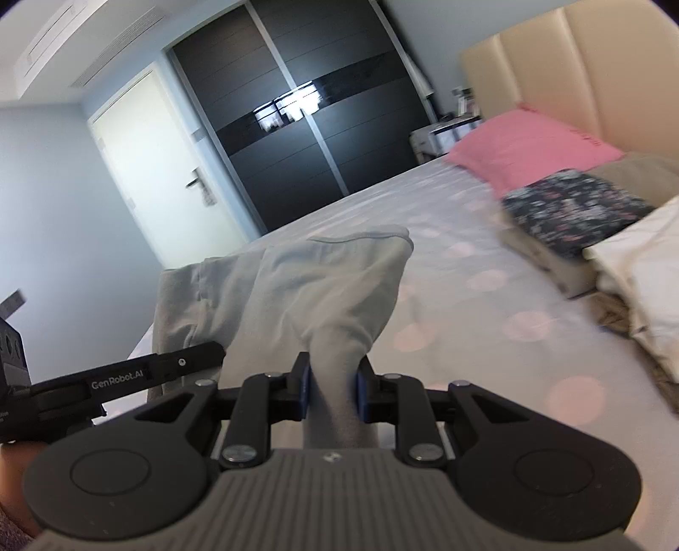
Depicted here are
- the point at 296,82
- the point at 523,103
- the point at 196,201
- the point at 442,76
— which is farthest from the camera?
the point at 196,201

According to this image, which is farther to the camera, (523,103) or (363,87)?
(363,87)

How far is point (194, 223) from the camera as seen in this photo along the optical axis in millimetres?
2517

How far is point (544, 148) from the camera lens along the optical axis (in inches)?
28.05

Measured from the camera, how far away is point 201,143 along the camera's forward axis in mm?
2231

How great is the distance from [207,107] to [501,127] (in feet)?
7.295

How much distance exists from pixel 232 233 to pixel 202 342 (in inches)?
100.43

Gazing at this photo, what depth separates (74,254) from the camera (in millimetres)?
1649

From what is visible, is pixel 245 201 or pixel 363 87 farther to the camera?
pixel 245 201

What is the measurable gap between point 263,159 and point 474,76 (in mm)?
1711

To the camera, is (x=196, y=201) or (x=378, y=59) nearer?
(x=378, y=59)

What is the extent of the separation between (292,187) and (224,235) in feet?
2.329

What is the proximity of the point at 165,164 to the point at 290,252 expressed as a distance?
8.838ft

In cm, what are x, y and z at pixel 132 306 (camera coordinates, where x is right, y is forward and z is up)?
(-153.3, 207.5, -14.6)

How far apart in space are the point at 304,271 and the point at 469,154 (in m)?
1.173

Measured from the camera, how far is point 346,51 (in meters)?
2.018

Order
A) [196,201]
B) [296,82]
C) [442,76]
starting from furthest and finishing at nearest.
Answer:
[196,201] > [296,82] > [442,76]

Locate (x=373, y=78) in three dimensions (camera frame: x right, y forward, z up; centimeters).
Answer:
(31.8, 212.3, 165.7)

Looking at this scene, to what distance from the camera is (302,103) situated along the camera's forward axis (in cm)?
220.0

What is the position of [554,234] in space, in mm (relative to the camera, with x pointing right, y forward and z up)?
(356, 418, 85)

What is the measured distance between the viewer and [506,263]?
555 mm

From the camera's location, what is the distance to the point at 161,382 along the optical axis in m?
0.187

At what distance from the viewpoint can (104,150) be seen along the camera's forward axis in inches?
83.86
